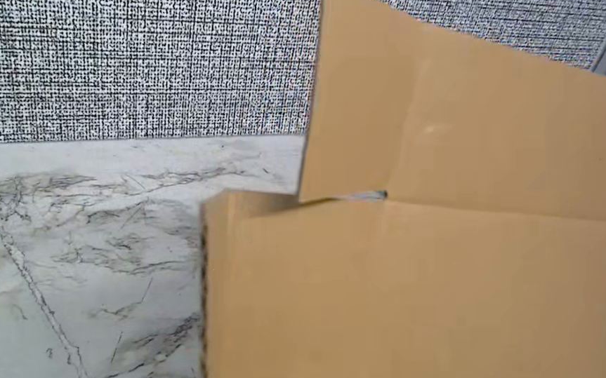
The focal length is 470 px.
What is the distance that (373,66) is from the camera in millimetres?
130

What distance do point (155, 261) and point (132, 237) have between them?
30mm

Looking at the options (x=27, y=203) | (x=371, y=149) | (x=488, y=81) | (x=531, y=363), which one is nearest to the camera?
(x=371, y=149)

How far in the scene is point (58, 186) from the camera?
1.200 feet

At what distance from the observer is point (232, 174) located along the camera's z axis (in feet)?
1.457

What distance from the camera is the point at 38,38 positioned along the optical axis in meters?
0.407

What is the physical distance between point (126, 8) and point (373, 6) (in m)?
0.387

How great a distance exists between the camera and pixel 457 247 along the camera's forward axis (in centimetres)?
17.0

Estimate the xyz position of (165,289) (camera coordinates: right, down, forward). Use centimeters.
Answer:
(-9.5, 6.5, 30.8)

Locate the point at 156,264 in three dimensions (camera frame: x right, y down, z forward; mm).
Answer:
(-107, 51, 325)

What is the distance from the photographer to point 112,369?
25.0 cm

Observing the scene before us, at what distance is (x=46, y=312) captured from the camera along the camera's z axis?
0.267 m

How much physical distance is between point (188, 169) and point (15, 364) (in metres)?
0.231

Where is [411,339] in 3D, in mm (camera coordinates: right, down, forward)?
(32, 45, 161)

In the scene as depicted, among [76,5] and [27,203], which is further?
[76,5]

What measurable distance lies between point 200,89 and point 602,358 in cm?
40.9

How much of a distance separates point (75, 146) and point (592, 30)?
690 mm

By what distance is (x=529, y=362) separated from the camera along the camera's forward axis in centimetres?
19.0

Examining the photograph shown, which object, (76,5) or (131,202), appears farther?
(76,5)

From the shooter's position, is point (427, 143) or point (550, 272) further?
point (550, 272)

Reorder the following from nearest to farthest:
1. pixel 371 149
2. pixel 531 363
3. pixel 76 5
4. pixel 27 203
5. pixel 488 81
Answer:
pixel 371 149 < pixel 488 81 < pixel 531 363 < pixel 27 203 < pixel 76 5

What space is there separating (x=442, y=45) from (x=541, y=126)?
0.057m

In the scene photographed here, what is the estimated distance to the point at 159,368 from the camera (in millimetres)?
261
